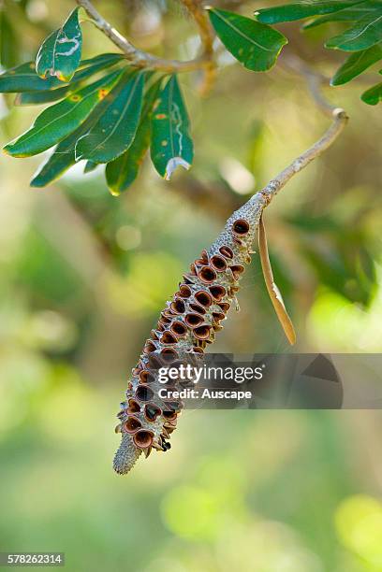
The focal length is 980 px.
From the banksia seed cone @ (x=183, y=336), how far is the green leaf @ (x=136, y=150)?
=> 5.4 in
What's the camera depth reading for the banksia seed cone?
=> 15.8 in
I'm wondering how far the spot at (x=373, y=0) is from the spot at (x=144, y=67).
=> 4.5 in
